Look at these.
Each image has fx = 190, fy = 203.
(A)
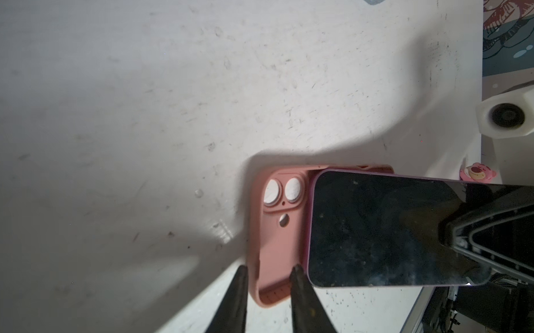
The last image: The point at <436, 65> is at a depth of 23.4 cm.
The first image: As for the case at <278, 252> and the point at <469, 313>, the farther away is the point at <469, 313>.
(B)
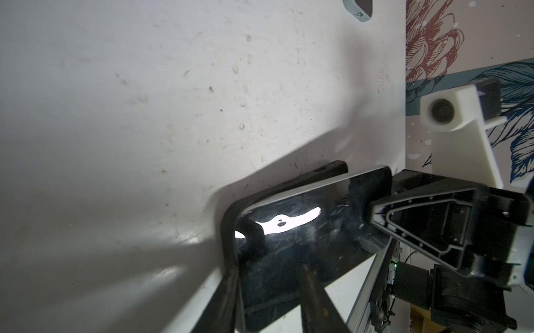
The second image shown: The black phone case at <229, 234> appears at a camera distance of 9.7 cm.
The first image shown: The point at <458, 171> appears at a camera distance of 33.0 cm.
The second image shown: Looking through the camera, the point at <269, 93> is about 12.1 cm away.
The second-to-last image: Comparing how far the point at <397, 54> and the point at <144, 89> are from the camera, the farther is the point at <397, 54>.
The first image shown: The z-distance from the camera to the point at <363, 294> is 18.6 cm.
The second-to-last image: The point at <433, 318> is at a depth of 28.5 cm.
